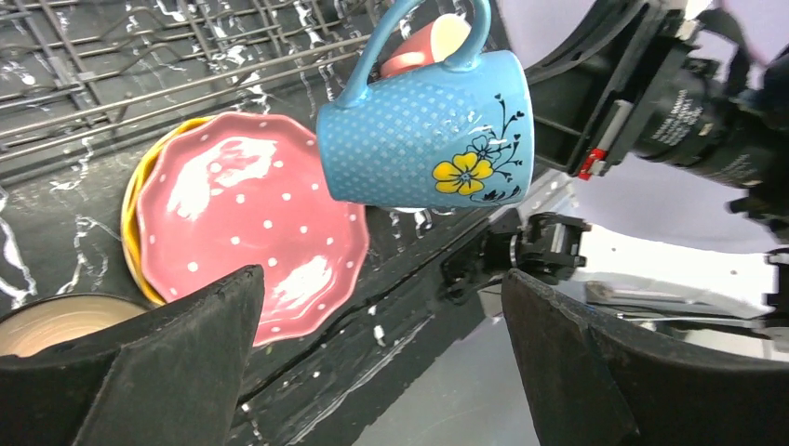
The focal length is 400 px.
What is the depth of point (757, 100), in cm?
22.8
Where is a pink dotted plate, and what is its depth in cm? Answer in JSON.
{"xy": [236, 206], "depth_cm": 33.8}
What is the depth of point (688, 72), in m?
0.23
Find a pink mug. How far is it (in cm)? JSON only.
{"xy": [436, 41], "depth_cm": 45.0}
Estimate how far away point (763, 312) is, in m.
0.42
